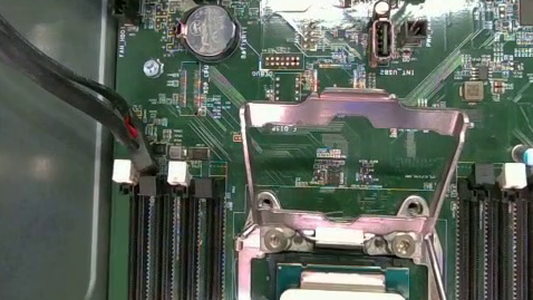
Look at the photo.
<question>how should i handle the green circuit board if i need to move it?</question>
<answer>hold it by its edges, ground yourself first, and keep off the chips and exposed contacts.</answer>
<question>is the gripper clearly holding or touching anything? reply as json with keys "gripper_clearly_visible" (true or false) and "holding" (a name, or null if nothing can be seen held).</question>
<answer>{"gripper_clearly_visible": false, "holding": null}</answer>
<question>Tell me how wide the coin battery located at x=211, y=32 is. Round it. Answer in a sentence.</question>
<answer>In reality, the coin battery located at x=211, y=32 is 0.02 metres wide.</answer>
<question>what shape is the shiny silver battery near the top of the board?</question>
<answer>round and flat, like a coin</answer>
